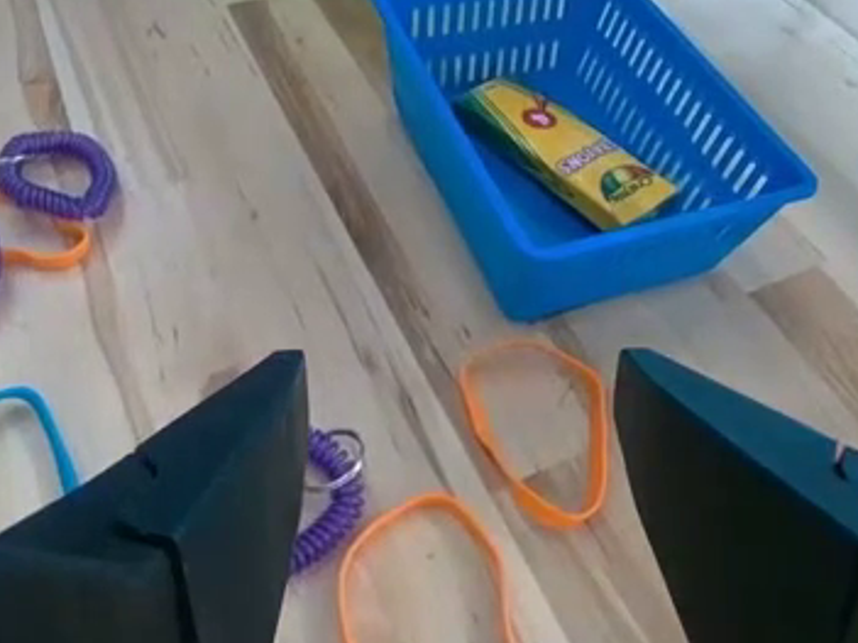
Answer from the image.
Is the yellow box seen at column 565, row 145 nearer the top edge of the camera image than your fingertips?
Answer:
Yep
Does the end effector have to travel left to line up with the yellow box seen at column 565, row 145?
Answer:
Nope
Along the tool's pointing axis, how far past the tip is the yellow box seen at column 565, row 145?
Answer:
Approximately 22.3 cm
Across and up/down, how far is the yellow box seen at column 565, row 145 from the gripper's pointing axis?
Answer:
5.6 cm right / 2.2 cm down
